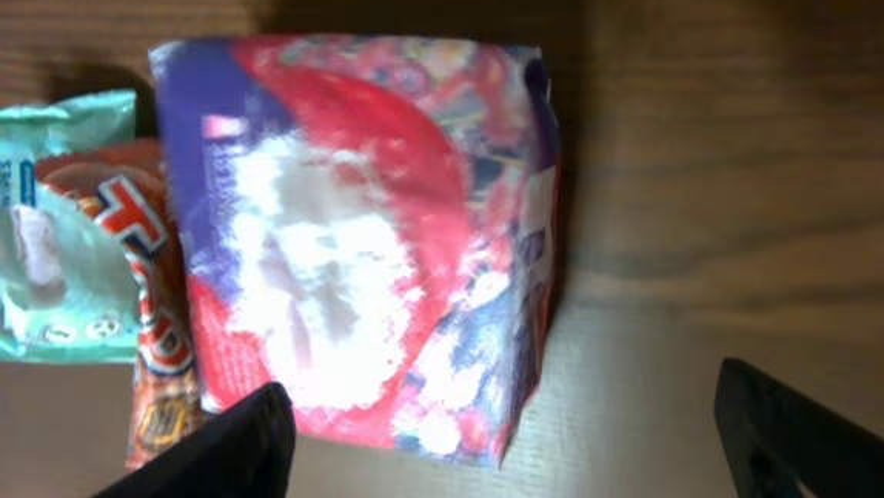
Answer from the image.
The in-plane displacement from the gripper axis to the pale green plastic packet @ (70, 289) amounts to 177 mm left and 38 mm down.
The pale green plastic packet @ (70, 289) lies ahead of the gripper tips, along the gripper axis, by 106 mm.
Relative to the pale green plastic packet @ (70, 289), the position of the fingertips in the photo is lower.
